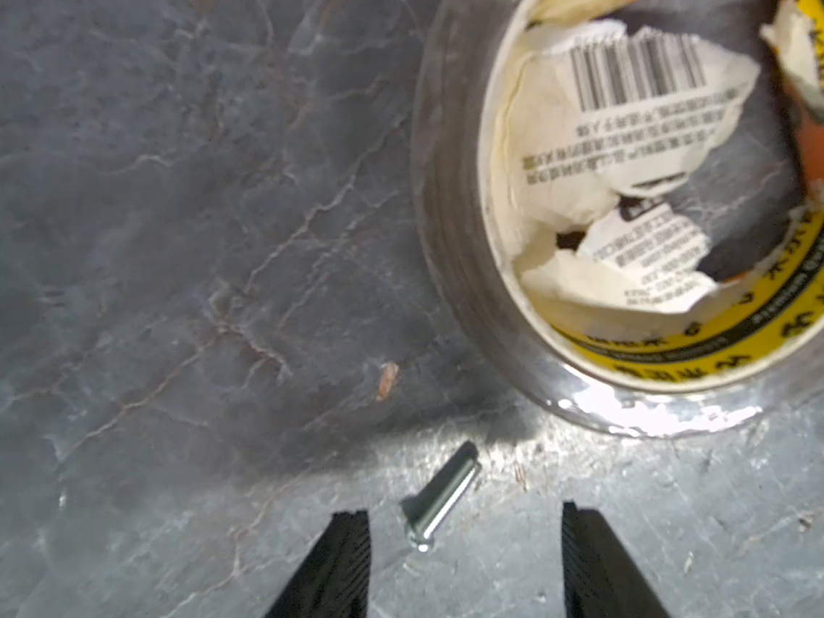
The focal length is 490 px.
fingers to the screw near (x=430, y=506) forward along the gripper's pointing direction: 1.5 centimeters
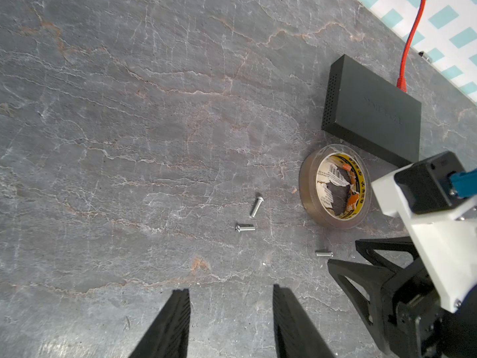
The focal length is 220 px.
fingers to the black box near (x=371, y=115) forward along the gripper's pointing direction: 24.6 centimeters
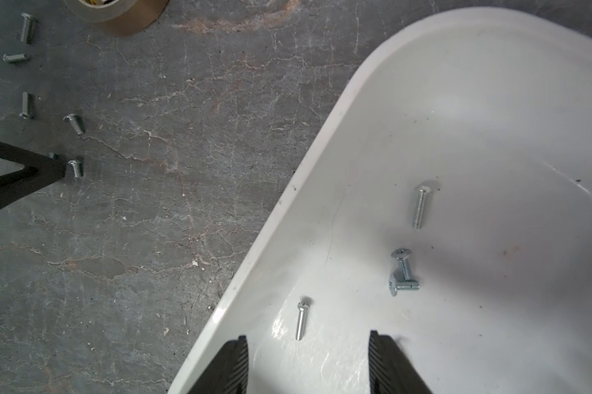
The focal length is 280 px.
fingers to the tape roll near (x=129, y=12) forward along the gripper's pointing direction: 18.0 centimeters
